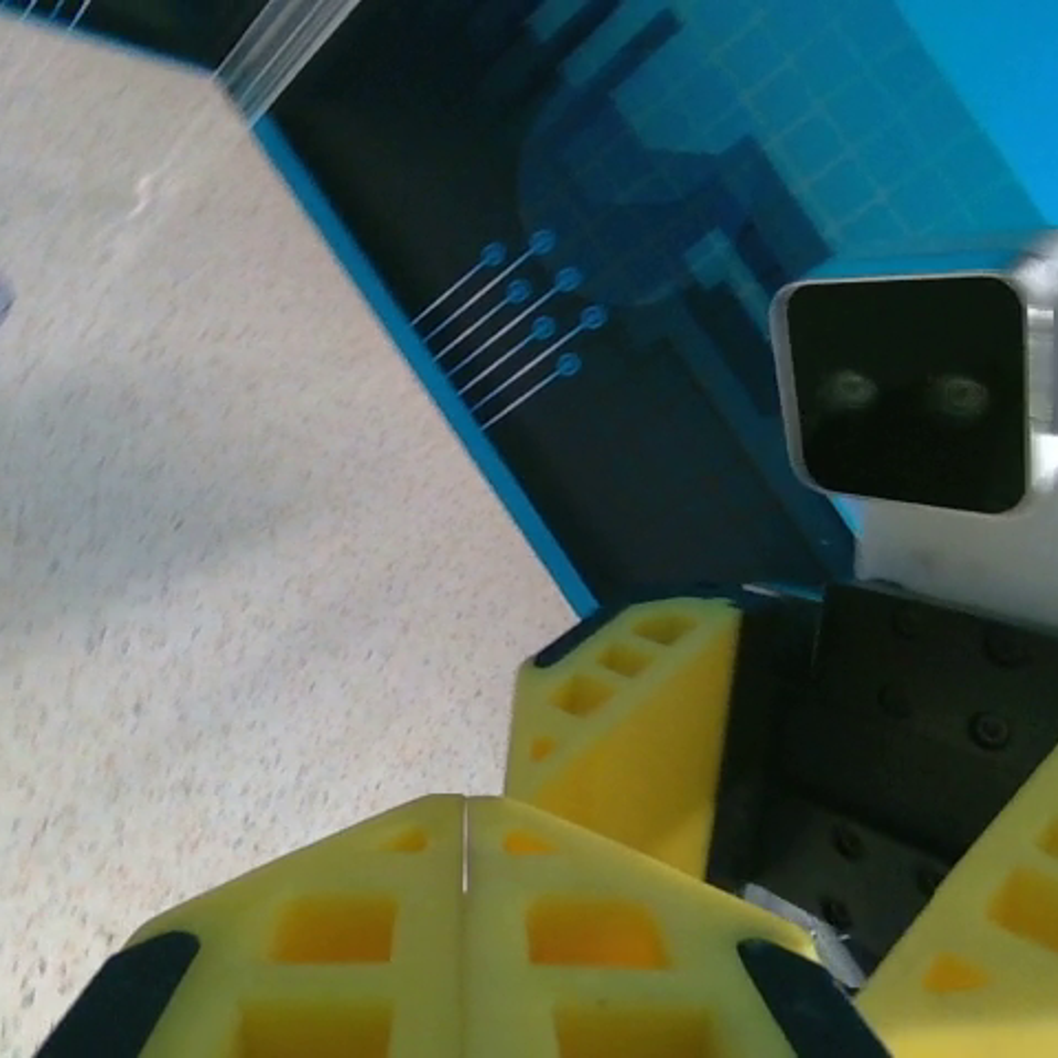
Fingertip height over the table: 0.236 metres
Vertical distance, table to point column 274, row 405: 0.000 metres
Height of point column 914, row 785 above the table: 0.260 metres
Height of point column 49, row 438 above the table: 0.000 metres
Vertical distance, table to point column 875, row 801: 0.252 metres
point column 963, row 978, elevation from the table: 0.270 metres
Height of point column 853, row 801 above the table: 0.248 metres
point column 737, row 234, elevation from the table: 0.252 metres
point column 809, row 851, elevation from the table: 0.235 metres
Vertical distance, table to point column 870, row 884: 0.243 metres
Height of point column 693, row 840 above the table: 0.222 metres
